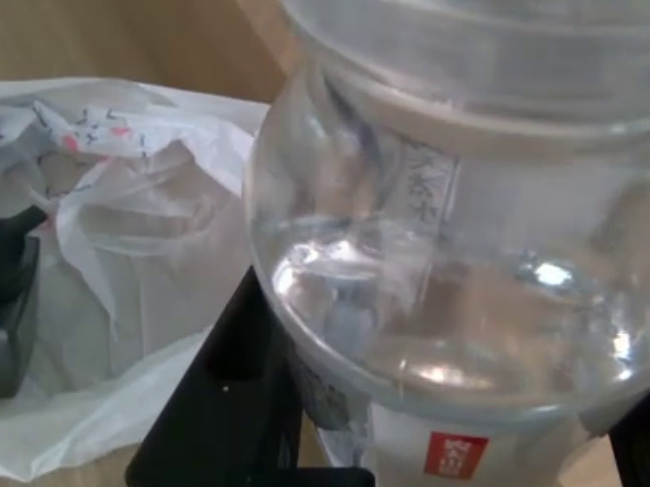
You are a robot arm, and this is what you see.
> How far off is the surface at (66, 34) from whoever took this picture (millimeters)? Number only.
472
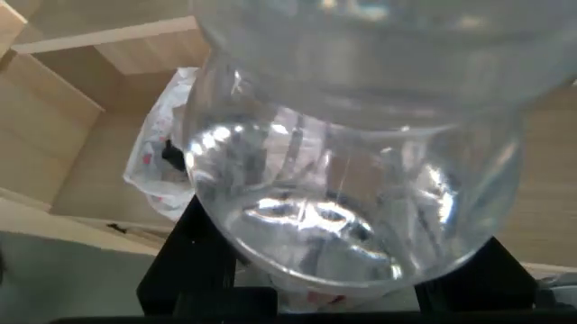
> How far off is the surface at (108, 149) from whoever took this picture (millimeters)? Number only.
750
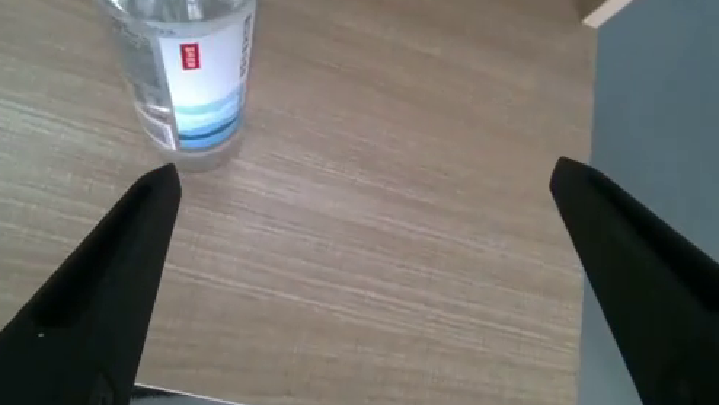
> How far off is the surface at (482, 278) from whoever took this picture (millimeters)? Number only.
366
